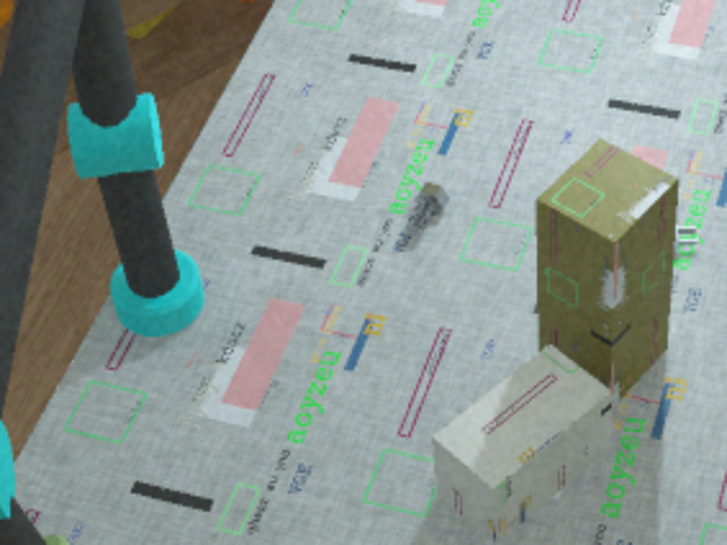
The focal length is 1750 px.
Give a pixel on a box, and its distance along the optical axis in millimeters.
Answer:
(607, 266), 1231 millimeters

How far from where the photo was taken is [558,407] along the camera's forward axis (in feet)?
4.18

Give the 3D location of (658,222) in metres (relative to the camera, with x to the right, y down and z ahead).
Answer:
(0.213, -0.036, 1.251)

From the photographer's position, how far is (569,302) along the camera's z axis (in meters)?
1.30

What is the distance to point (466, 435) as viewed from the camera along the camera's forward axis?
1.26 meters

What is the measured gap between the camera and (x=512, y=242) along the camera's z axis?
1480mm

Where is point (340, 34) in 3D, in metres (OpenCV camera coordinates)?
(-0.022, -0.228, 1.672)

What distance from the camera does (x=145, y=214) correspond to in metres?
1.36

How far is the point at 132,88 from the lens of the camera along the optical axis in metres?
1.29

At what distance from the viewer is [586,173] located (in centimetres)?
125.3

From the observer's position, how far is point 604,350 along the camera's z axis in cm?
130.4
